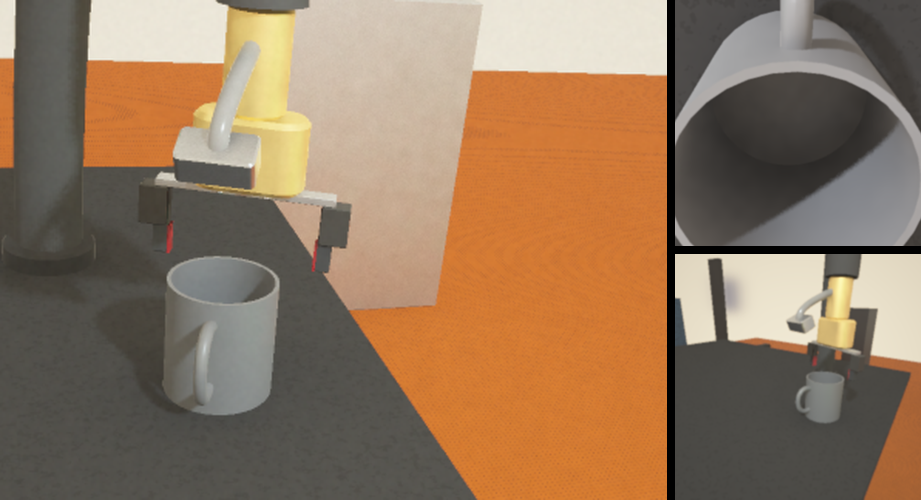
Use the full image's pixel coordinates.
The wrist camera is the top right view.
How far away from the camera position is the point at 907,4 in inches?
7.98

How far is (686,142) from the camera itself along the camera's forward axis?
154 millimetres

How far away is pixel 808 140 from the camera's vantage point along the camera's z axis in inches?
8.87

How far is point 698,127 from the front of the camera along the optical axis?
0.585 ft

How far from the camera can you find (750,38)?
0.16 metres

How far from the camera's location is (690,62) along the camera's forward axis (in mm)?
210

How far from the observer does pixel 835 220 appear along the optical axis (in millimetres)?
177

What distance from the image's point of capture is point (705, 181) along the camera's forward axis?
171 mm

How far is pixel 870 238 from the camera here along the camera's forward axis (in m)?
0.15
